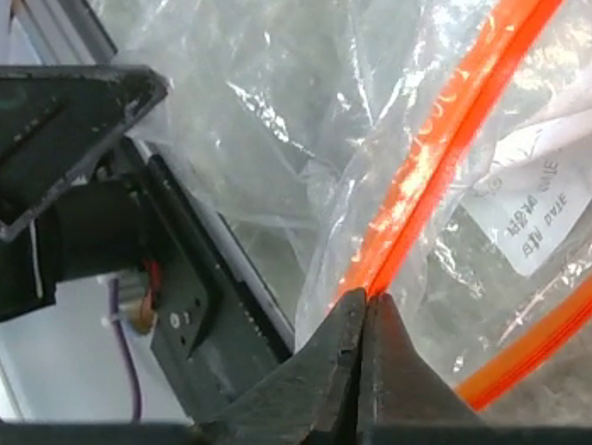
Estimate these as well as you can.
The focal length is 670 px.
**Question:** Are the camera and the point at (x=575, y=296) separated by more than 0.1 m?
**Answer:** Yes.

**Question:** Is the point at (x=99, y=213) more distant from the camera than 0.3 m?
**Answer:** Yes.

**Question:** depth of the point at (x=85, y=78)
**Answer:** 0.266 m.

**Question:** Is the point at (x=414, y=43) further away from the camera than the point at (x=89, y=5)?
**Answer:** No.

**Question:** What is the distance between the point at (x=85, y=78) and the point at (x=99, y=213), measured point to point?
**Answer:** 0.189 m.

